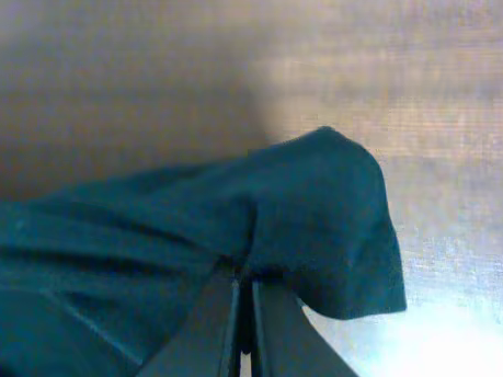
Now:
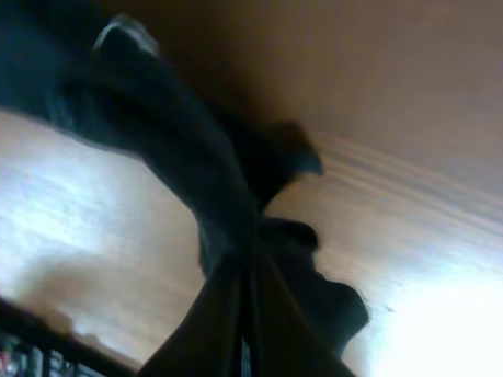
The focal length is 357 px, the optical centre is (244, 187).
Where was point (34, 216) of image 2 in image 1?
out of view
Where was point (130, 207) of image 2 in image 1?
out of view
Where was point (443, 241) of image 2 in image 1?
out of view
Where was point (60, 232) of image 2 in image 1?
out of view
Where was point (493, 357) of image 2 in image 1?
out of view
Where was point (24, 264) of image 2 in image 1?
out of view
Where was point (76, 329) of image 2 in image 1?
out of view
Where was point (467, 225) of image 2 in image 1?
out of view
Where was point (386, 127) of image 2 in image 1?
out of view
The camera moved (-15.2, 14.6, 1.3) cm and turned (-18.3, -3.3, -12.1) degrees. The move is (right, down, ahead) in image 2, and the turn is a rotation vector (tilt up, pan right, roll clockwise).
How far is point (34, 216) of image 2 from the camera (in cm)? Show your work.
Match in image 1: out of view, so can't triangulate
Depth: about 42.7 cm
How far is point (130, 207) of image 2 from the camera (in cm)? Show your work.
Match in image 1: out of view, so can't triangulate
Depth: about 38.0 cm
